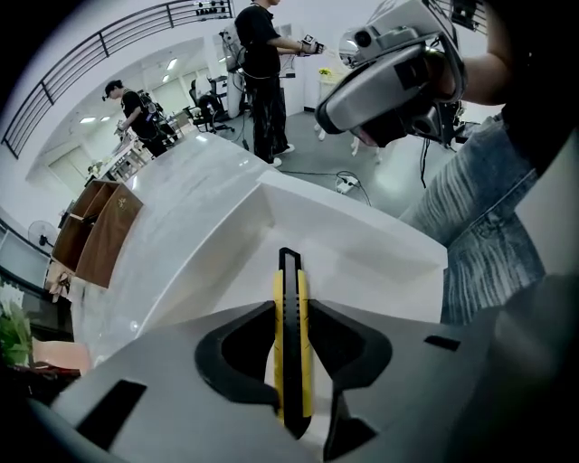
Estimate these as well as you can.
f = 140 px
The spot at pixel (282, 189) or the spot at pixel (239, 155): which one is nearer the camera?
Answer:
the spot at pixel (282, 189)
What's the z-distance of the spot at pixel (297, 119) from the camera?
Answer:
205 centimeters
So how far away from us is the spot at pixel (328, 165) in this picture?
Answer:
131 centimeters
